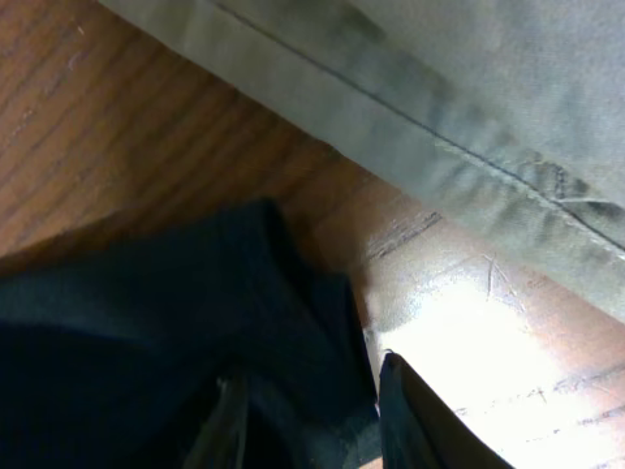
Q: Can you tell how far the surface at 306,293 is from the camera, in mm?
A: 101 mm.
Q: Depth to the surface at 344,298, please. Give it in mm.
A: Roughly 101 mm.
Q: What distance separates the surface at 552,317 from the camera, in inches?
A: 4.1 in or so.
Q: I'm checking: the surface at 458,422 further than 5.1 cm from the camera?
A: Yep
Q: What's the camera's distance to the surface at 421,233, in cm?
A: The depth is 9.8 cm.
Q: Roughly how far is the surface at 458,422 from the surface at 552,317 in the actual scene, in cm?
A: Just about 5.3 cm.
